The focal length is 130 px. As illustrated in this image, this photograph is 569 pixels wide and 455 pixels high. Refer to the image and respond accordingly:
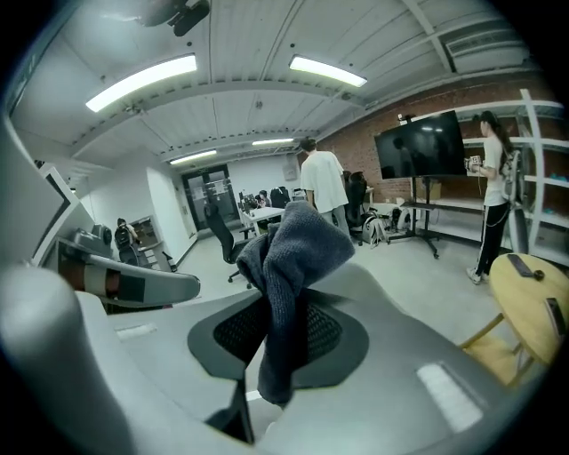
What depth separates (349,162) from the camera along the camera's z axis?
319.0cm

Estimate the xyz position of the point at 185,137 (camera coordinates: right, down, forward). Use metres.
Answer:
(-2.215, -1.965, 2.324)

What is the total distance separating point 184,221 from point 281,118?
13.377ft

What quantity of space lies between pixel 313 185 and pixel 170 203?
3685 mm

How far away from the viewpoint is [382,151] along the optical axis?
5.023 ft

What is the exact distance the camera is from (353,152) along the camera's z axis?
2.978m

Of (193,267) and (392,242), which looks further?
(193,267)

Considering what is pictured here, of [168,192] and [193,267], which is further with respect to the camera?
[168,192]

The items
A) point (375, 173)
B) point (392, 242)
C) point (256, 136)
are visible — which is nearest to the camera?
point (392, 242)

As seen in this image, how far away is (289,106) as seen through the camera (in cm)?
228.8

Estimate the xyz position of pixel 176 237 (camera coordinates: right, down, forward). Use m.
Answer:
(-2.735, 0.356, 2.905)

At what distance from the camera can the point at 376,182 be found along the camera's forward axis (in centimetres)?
269.5

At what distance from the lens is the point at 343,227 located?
65.56 inches

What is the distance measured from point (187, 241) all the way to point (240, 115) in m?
3.651

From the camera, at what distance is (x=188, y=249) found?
3402 millimetres

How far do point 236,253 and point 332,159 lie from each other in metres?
1.660

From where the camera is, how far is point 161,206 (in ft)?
8.127

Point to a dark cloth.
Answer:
[295,250]
